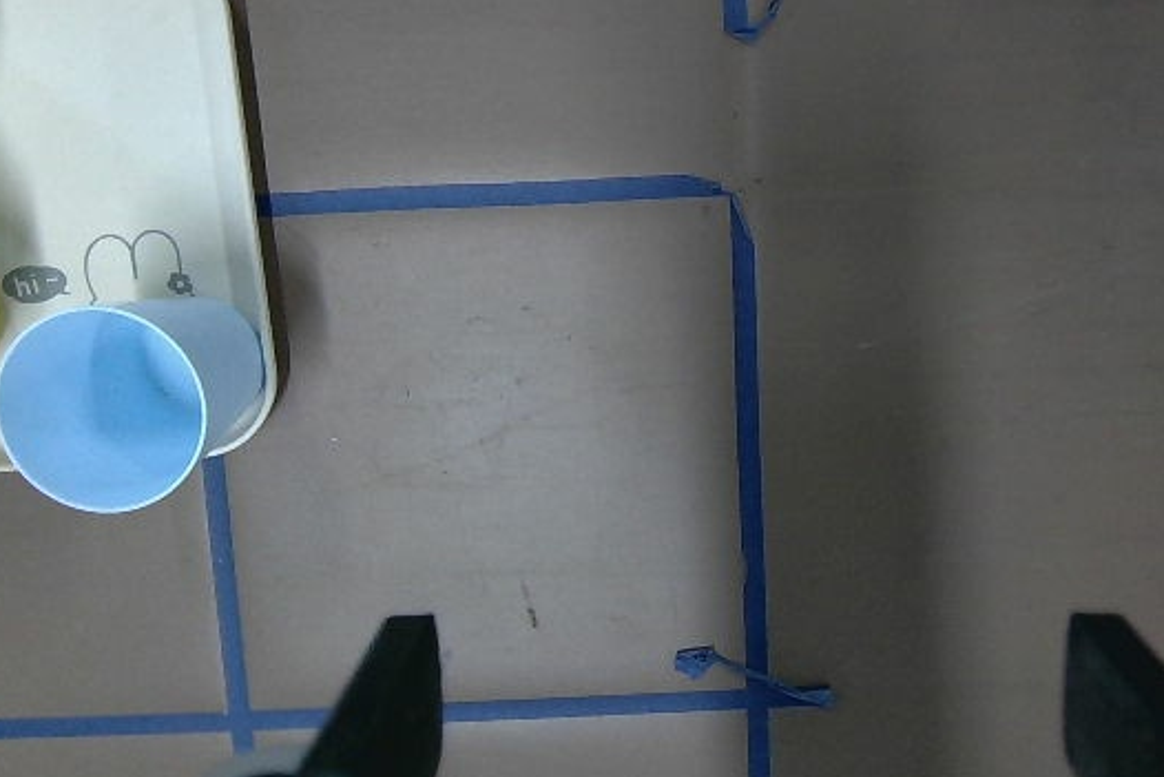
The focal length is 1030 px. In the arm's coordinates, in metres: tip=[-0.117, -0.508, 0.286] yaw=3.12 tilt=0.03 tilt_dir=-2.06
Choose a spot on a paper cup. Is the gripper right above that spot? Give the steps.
Paper cup: at (113, 399)
Going straight down, the gripper lands at: (706, 339)
Error right in the picture ≈ -0.248 m
Error up in the picture ≈ -0.015 m
Picture right, in the arm's axes = (cos(yaw), sin(yaw)) = (cos(3.12), sin(3.12)) = (-1.000, 0.022)
Picture up, in the arm's axes = (-sin(yaw), cos(yaw)) = (-0.022, -1.000)
Move = error right × picture right + error up × picture up = -0.248 × (-1.000, 0.022) + (-0.015) × (-0.022, -1.000) = (0.248, 0.010) m
Goal = tip + move = (-0.117, -0.508) + (0.248, 0.010) = (0.131, -0.498) m
Distance to move = √(0.248² + 0.010²) = 0.248 m
Lined up (within 0.02 m)? 0.248 ≥ 0.02, so no
